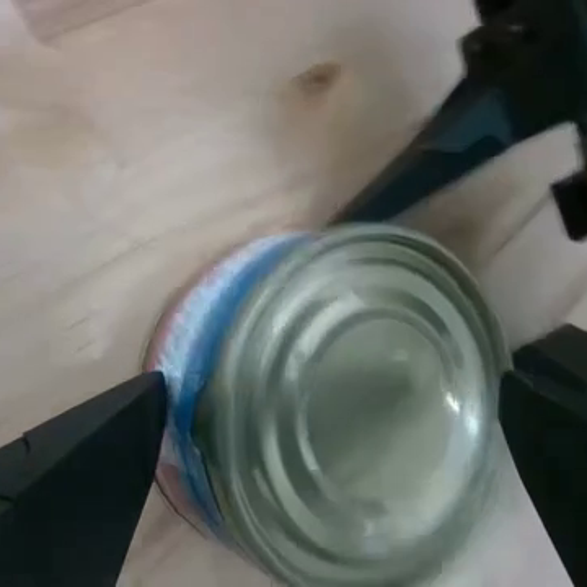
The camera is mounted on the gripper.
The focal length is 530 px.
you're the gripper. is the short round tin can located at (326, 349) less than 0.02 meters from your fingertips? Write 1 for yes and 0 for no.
1
